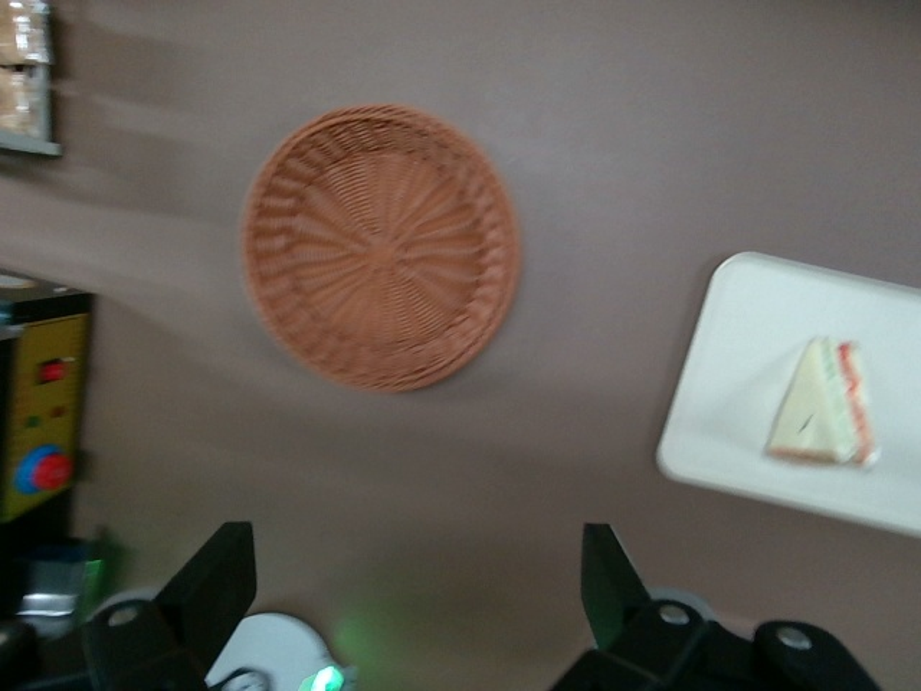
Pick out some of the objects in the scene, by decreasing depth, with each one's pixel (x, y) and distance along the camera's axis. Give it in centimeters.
1. brown wicker basket: [380, 244], 61.8 cm
2. white rectangular tray: [759, 313], 61.4 cm
3. yellow control box: [43, 326], 58.9 cm

